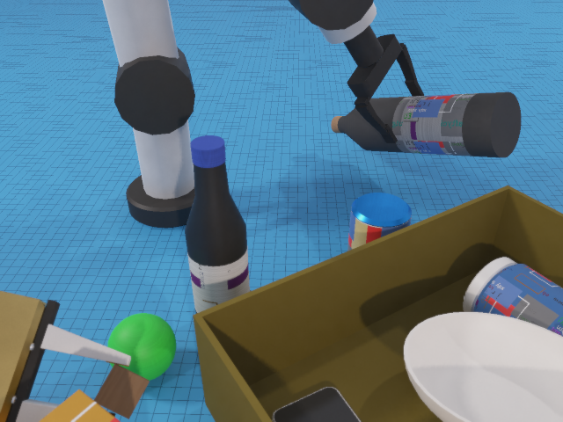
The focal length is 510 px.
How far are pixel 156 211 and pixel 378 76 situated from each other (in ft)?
1.198

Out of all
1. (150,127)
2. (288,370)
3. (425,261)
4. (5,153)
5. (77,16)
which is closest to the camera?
(288,370)

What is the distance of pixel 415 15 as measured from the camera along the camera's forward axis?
5.981 ft

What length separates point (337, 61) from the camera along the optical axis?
4.548ft

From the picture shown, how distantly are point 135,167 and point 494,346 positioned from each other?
0.652 meters

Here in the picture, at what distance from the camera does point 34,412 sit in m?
0.332

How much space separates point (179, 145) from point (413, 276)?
1.174 feet

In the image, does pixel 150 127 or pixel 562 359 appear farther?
pixel 150 127

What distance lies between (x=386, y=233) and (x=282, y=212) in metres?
0.257

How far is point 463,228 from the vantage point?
58.1 cm

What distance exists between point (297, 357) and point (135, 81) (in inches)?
14.89

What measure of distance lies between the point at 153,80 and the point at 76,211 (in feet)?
0.885

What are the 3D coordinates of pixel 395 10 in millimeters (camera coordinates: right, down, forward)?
(421, -740, 1882)

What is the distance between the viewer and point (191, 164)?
743 millimetres

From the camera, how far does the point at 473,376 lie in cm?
44.3

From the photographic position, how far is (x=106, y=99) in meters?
1.159

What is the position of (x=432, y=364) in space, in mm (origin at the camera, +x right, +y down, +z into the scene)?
(131, 134, 443)

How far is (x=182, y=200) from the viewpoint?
73.6 centimetres

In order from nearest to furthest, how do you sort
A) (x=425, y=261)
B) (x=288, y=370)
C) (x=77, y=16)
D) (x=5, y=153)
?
1. (x=288, y=370)
2. (x=425, y=261)
3. (x=5, y=153)
4. (x=77, y=16)

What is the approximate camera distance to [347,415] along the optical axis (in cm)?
46.9

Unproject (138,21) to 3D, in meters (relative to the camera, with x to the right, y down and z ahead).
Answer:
(-0.169, -0.224, 0.601)
